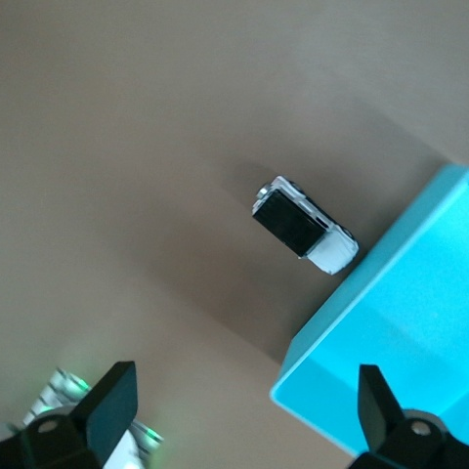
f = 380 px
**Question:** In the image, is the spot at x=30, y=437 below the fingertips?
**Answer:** yes

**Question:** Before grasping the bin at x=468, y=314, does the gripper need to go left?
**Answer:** no

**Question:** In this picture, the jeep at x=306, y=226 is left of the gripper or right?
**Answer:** right

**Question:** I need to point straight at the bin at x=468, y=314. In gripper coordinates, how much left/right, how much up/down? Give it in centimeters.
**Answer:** 24.8 centimeters to the right / 6.9 centimeters down

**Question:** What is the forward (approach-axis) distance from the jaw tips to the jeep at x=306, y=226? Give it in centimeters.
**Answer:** 24.1 centimeters

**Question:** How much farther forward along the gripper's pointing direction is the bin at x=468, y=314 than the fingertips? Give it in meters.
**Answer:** 0.285 meters

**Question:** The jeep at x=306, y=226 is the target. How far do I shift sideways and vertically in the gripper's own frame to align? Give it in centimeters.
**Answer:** 4.5 centimeters to the right / 4.2 centimeters up

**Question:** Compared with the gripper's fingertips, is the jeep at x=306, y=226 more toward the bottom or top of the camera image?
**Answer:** top

